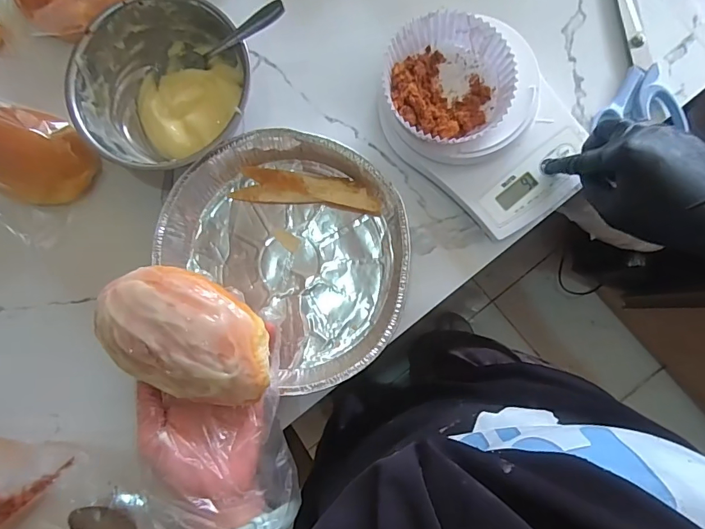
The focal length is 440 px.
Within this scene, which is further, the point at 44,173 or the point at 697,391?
the point at 697,391

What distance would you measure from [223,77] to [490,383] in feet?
1.251

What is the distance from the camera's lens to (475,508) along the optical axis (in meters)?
0.156

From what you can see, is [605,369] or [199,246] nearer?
[199,246]

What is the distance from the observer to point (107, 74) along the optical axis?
1.383 feet

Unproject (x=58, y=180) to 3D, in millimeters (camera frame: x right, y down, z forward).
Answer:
(-280, -79, 422)

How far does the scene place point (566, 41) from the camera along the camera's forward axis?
0.421m

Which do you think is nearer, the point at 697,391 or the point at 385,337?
the point at 385,337

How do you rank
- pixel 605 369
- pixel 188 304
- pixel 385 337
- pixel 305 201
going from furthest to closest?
1. pixel 605 369
2. pixel 305 201
3. pixel 385 337
4. pixel 188 304

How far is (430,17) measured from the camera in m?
0.365

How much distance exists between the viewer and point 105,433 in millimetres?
441

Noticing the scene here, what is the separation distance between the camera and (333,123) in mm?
428

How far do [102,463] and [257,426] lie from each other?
0.708ft

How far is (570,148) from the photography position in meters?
0.386

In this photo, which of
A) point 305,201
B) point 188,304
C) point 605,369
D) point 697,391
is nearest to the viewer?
point 188,304

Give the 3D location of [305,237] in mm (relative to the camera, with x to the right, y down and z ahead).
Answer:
(-45, -25, 418)

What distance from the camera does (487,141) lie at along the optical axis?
14.80 inches

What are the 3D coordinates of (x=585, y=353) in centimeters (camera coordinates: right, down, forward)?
(65.0, 24.9, 123.6)

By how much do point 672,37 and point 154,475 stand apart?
1.859ft

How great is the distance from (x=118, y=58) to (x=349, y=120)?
226 millimetres

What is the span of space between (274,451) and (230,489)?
0.128 feet

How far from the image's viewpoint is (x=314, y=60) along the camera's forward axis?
0.442 meters

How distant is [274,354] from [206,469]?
9.3 centimetres
